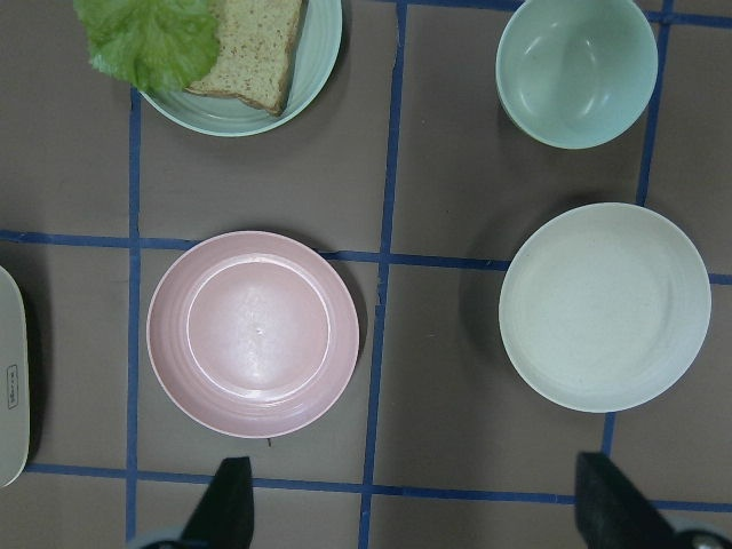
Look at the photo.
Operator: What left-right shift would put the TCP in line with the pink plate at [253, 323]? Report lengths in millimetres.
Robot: left: 130
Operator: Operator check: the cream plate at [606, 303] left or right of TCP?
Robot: right
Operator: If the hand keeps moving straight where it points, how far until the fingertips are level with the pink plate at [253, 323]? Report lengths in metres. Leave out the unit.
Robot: 0.364
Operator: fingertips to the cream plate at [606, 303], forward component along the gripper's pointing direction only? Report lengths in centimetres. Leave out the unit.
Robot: 36.1
